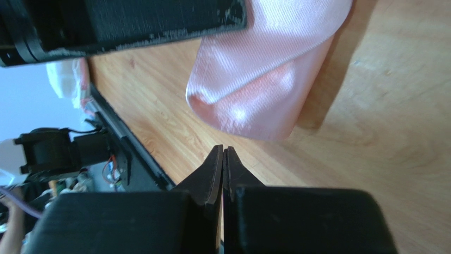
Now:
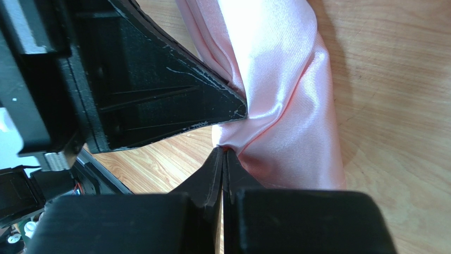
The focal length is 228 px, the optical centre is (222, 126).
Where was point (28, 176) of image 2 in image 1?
[71, 139]
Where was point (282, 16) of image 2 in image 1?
out of view
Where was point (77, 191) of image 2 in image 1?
[110, 163]
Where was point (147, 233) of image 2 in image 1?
on the gripper
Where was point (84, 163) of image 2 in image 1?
[121, 136]
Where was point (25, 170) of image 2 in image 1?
[70, 133]
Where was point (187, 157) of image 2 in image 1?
hidden
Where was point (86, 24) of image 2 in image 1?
moved
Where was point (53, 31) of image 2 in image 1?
moved
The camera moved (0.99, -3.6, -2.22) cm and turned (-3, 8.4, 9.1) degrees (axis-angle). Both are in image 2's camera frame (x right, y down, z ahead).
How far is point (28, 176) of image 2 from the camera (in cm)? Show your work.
Same point in image 1: (71, 139)
Lens distortion: small
With the camera's turn undone = (71, 139) rotated by (3, -8.4, -9.1) degrees = (22, 157)
Shift in y = 157 - 176 = -19 px
Pixels from centre = 157 - 126 = 31 px
Depth = (focal length * move down - pixels from centre * move ahead) / shift = (228 * (-3.6) - 31 * (-2.22)) / (-19) = (-820.8 - (-68.82)) / (-19) = -751.98 / (-19) = 39.6 cm
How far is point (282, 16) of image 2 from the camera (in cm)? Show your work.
Same point in image 1: out of view, so can't triangulate
Depth by eye: about 11.0 cm
